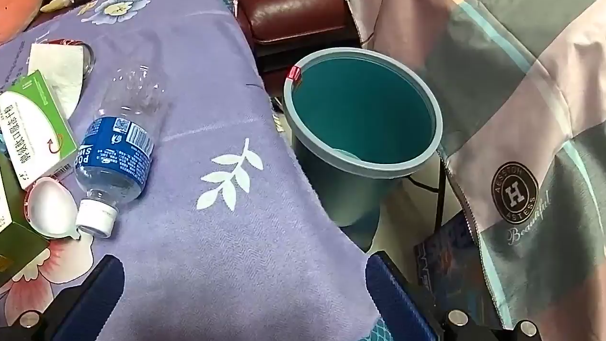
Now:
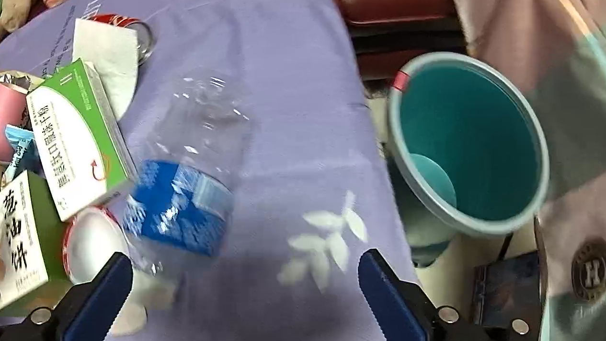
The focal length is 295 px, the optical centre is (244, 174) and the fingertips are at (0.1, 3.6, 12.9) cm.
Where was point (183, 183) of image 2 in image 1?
[119, 128]
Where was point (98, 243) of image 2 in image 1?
[53, 202]
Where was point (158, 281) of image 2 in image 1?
[101, 207]
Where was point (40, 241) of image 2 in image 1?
[6, 195]
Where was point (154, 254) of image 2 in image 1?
[98, 185]
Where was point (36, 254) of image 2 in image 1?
[2, 205]
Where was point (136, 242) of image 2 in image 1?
[83, 178]
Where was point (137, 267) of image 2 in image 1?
[84, 197]
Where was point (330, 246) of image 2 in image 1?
[235, 176]
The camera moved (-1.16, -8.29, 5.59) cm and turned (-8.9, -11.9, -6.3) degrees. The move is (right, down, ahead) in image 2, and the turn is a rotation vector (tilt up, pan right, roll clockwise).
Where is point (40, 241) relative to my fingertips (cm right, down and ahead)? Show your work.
In image 1: (6, 195)
Lens distortion: too large to triangulate
Estimated depth ≈ 17.3 cm
Right of the camera ≈ -14.8 cm
Down from the camera ≈ 4.8 cm
Offset = (right, down, depth) − fingertips = (-14.8, 4.8, 17.3) − (0.1, 3.6, 12.9) = (-14.9, 1.2, 4.4) cm
If I closed now, would that point be between the fingertips? no
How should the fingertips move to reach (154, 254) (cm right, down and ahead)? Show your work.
In image 1: (98, 185)
Lens distortion: noticeable, but triangulation still works here
Without the rotation = (98, 185) rotated by (8.9, 11.9, 6.3) degrees = (169, 128)
Shift in y = 128 − 254 = -126 px
Pixels from centre = 128 − 174 = -46 px
Depth = (focal length × move down − pixels from centre × move ahead) ÷ shift = (295 × (-8.29) − (-46) × 5.59) ÷ (-126) = (-2445.55 − (-257.14)) ÷ (-126) = -2188.41 ÷ (-126) = 17.4 cm
Right of the camera ≈ -5.6 cm
Down from the camera ≈ 5.0 cm
Offset = (right, down, depth) − fingertips = (-5.6, 5.0, 17.4) − (0.1, 3.6, 12.9) = (-5.7, 1.4, 4.5) cm
If I closed now, would that point be between the fingertips? no
